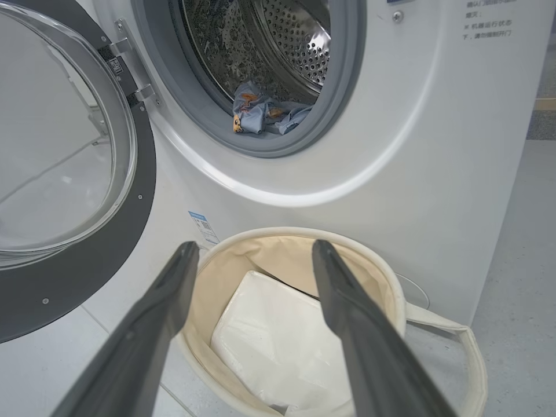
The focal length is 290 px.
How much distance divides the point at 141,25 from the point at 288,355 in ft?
1.76

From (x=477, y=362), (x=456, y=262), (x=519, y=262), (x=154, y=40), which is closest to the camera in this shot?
(x=477, y=362)

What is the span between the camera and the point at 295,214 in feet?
1.48

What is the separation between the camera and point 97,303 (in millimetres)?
727

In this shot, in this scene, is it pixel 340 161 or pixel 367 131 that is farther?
pixel 340 161

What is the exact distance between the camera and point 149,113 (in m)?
0.51

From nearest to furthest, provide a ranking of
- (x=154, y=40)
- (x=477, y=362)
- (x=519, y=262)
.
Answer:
(x=477, y=362)
(x=154, y=40)
(x=519, y=262)

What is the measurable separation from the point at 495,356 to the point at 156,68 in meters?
0.68

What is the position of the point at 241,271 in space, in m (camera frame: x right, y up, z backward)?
(-0.065, -0.111, -0.498)

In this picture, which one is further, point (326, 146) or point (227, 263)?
point (227, 263)

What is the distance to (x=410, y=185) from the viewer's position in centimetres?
31.1

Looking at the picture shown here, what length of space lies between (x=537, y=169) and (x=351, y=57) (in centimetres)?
67.8

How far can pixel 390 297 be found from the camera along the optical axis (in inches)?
13.48

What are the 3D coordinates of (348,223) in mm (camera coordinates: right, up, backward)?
(95, -21, -399)

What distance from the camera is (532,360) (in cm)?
41.7

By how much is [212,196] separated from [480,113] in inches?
17.80

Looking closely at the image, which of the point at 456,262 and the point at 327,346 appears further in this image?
the point at 327,346

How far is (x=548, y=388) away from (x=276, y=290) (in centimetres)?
39.5

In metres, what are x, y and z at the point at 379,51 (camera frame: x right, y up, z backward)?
(0.092, 0.143, -0.263)

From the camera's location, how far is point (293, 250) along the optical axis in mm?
459

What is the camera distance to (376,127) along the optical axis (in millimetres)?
311

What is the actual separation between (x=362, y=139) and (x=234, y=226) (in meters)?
0.35

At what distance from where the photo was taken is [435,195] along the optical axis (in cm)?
30.3
